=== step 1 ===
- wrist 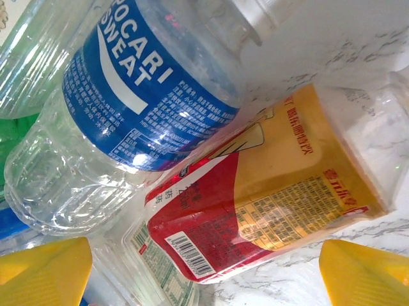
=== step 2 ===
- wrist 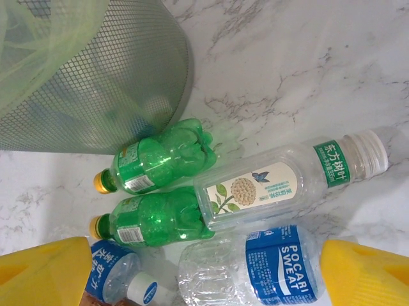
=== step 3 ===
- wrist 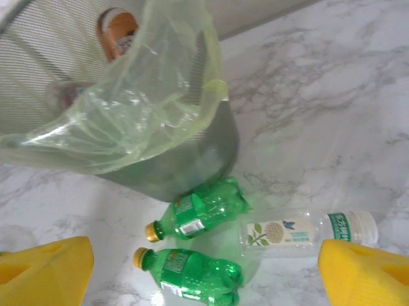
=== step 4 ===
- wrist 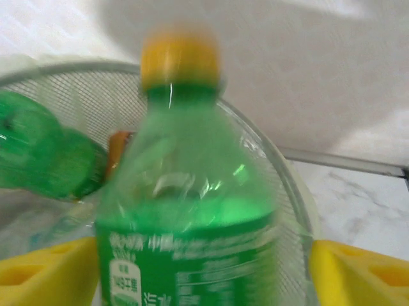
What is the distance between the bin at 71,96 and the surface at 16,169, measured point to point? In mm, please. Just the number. 72
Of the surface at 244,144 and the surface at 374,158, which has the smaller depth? surface at 244,144
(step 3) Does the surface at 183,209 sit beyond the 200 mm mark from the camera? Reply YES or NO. YES
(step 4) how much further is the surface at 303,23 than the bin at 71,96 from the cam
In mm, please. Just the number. 110
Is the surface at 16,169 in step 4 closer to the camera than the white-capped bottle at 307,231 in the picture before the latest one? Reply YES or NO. YES
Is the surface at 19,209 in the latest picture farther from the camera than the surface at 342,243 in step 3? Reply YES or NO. YES
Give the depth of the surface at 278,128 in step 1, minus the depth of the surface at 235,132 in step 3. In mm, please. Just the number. -330
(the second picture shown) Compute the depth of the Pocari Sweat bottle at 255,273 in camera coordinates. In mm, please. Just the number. 205
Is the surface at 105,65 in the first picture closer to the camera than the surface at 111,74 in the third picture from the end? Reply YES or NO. YES
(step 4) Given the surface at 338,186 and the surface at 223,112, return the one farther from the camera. surface at 338,186
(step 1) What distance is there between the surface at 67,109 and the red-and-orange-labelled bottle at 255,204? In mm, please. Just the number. 80
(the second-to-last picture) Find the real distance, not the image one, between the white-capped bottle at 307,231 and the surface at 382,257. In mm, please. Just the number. 238
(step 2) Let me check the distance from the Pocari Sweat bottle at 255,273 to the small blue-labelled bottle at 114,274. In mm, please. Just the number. 166
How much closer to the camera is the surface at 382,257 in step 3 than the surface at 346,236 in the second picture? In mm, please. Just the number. 161
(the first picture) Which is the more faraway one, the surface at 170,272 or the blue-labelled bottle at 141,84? surface at 170,272
